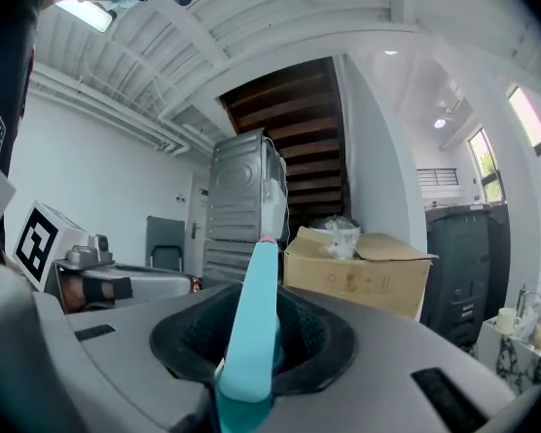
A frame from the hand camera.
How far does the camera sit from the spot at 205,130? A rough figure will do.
Approx. 201 cm.
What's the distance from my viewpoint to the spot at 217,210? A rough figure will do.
Approx. 104 cm.
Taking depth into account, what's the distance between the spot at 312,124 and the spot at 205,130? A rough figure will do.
Approx. 163 cm.
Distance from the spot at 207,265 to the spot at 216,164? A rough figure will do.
Approx. 79 cm.
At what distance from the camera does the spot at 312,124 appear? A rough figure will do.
Approx. 153 cm.
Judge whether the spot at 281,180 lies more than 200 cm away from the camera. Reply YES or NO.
NO.
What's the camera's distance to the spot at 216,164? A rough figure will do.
Approx. 110 cm.
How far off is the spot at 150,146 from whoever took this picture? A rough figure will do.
Approx. 173 cm.
